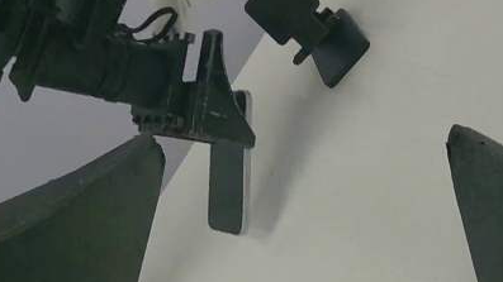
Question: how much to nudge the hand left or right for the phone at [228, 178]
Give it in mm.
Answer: left 83 millimetres

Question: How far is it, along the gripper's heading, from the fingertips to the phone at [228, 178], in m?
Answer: 0.164 metres

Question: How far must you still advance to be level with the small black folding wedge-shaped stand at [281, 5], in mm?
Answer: 337 millimetres

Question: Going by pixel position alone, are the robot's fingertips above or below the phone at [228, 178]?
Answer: above

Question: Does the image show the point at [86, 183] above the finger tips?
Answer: no

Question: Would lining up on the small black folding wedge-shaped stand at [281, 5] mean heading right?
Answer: no

